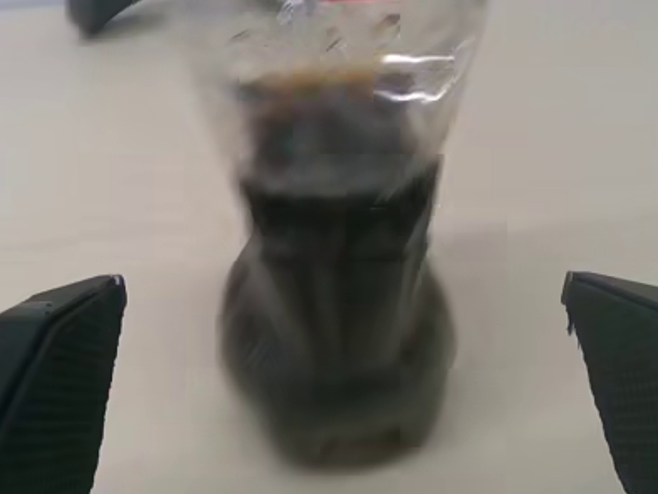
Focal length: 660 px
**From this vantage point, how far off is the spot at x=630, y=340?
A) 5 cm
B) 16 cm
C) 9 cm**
C

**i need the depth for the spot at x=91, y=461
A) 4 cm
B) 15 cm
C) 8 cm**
C

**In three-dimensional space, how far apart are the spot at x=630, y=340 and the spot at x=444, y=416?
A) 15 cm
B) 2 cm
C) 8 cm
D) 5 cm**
C

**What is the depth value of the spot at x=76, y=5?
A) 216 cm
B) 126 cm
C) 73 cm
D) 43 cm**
D

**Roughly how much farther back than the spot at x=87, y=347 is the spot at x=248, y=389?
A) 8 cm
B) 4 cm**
A

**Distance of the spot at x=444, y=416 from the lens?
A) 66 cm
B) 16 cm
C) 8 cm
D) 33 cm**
B

